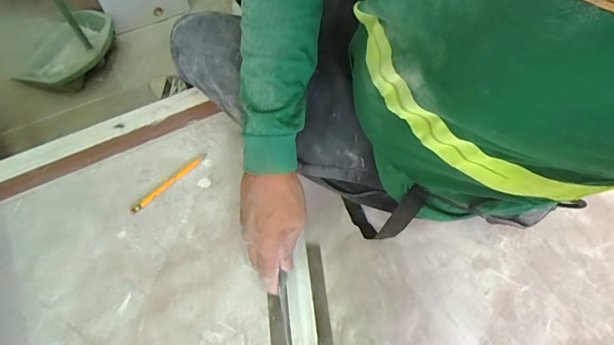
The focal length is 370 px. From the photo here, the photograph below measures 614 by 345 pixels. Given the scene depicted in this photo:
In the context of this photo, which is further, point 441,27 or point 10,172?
point 10,172

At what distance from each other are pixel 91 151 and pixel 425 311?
0.544 m

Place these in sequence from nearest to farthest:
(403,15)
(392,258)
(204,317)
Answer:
1. (403,15)
2. (204,317)
3. (392,258)

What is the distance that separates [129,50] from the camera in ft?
3.883

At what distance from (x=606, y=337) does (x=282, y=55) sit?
57.1 centimetres

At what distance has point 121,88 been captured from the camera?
1.131m

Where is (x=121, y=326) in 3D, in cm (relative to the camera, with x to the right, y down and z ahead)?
(-24.3, 20.2, 48.3)

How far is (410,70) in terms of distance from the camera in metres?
0.282

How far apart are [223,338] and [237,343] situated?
20 millimetres

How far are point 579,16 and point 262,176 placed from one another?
0.331 m

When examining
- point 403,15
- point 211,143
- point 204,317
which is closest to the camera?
point 403,15

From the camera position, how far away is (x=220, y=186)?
1.908 feet

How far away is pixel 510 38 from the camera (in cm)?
17.6

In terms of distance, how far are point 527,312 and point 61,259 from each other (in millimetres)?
654

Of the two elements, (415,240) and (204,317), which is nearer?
(204,317)

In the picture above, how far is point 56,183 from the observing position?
567mm

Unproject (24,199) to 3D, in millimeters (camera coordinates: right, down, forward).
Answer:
(-423, 40, 555)

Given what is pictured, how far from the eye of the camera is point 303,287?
19.53 inches

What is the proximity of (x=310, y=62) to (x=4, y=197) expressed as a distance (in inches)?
19.55

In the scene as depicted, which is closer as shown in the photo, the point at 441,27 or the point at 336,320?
the point at 441,27

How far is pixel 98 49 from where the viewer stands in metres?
1.076

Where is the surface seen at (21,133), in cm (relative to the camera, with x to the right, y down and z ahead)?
(-79.4, -10.8, 102.9)

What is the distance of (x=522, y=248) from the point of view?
0.557 meters
